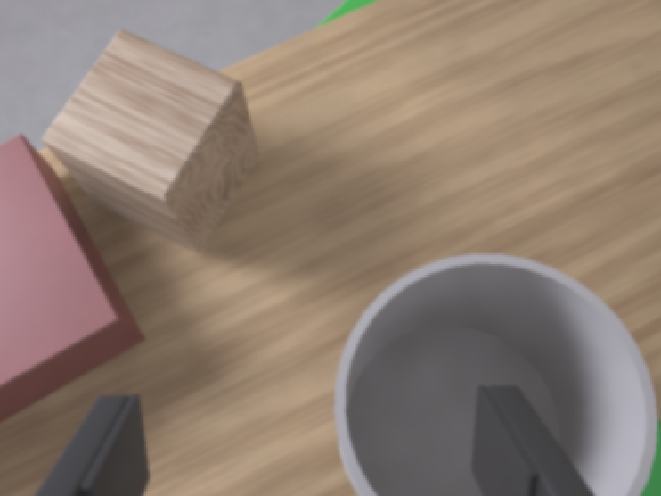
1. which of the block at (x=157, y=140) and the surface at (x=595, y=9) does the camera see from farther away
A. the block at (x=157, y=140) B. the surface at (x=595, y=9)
B
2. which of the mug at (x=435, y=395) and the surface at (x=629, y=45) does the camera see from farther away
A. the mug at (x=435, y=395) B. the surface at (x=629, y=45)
B
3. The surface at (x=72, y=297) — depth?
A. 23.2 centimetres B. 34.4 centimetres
A
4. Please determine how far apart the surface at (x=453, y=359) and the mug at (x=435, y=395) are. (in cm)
1.6 centimetres.
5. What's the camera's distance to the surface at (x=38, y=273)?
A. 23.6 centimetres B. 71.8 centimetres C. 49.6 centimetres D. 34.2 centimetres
A
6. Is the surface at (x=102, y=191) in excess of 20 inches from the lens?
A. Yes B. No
B
